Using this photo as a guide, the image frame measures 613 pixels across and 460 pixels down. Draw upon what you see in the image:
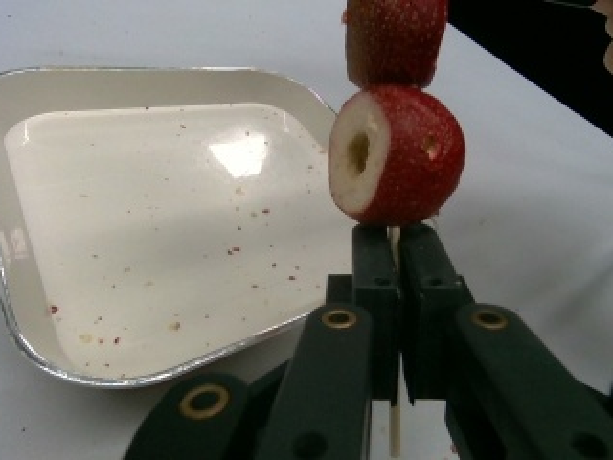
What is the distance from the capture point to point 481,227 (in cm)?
21.8

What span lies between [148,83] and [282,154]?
0.234 feet

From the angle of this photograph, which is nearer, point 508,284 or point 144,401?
point 144,401

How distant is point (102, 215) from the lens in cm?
15.8

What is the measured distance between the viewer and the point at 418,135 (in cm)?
8.0

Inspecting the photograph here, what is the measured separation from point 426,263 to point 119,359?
0.093 metres

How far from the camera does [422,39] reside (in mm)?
86

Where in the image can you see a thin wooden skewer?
[395,432]

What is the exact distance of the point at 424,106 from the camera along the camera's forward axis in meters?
0.082

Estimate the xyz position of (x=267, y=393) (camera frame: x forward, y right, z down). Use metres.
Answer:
(0.066, -0.006, 0.026)

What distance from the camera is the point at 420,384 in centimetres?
7.5

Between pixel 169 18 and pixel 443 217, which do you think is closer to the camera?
pixel 443 217

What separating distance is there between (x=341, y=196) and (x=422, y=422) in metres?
0.079

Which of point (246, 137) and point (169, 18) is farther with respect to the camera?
point (169, 18)

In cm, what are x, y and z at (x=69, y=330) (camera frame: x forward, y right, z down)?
(12.6, -6.8, 2.9)

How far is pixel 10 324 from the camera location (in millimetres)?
107

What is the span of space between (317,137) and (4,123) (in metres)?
0.136

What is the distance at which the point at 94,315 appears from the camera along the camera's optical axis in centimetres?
13.1
